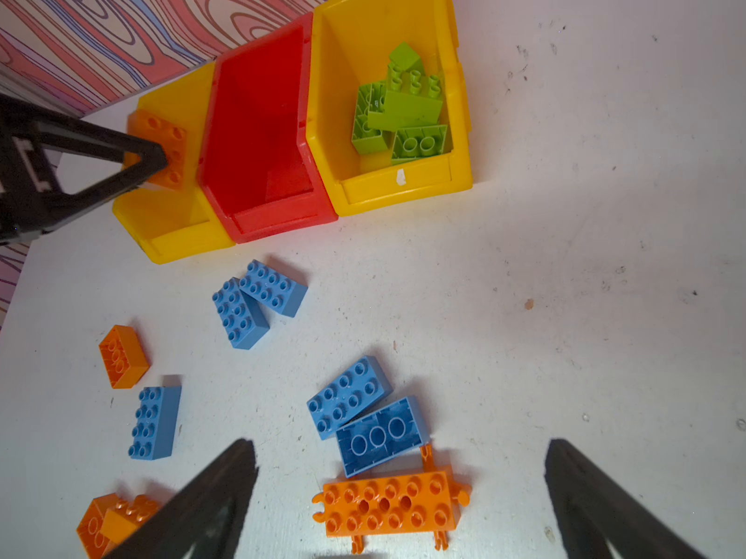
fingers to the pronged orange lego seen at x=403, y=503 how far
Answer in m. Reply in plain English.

From the fingertips, the distance to the pronged orange lego seen at x=403, y=503 comes to 0.151 m.

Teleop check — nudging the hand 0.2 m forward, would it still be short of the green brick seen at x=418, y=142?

Yep

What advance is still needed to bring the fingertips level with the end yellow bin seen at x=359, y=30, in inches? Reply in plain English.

Looking down the gripper's axis, the fingertips are behind the end yellow bin seen at x=359, y=30 by 12.2 in.

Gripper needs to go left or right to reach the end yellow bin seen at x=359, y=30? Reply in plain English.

Measured against the claw, the end yellow bin seen at x=359, y=30 lies left.

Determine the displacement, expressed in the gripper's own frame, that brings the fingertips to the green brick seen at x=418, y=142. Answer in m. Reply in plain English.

Using the gripper's own axes, the move from the fingertips to the green brick seen at x=418, y=142 is 0.014 m right, 0.064 m up and 0.248 m forward.

